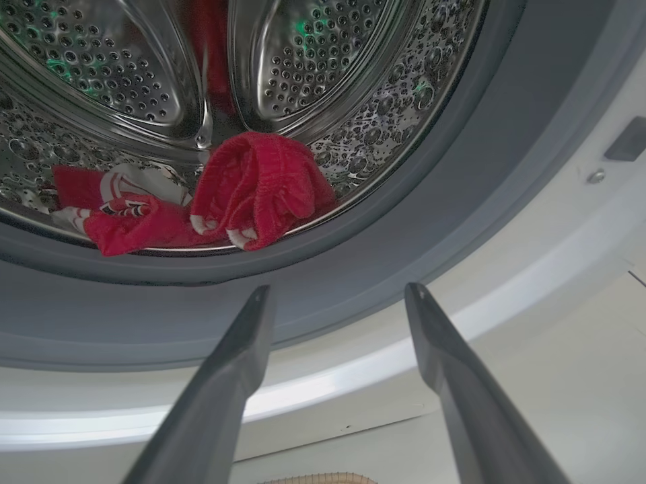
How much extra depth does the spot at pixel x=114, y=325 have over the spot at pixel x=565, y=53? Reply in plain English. The range offset of the spot at pixel x=114, y=325 beyond the spot at pixel x=565, y=53 is 6.2 cm.
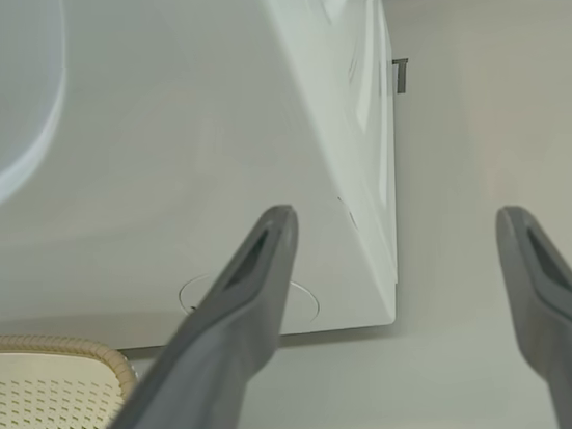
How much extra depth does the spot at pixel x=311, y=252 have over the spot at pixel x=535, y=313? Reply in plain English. The range offset of the spot at pixel x=311, y=252 beyond the spot at pixel x=535, y=313 is 27.6 cm.
